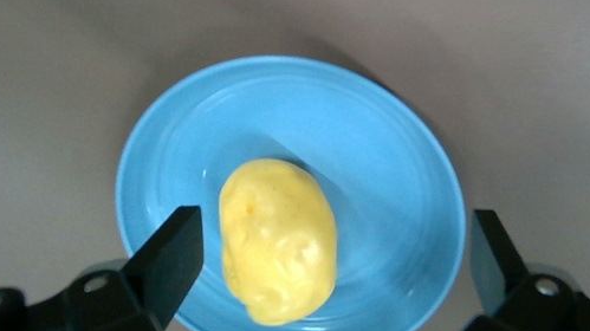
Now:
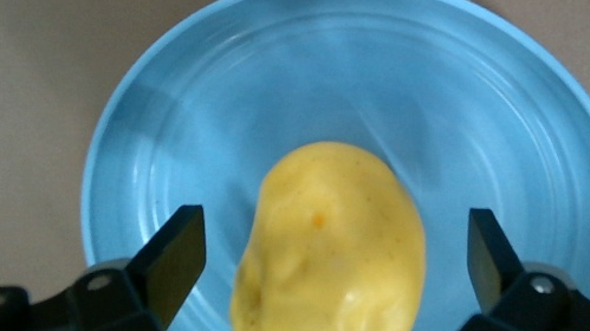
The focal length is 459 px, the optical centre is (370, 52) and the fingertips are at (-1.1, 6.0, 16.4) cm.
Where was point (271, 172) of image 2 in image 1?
[228, 180]
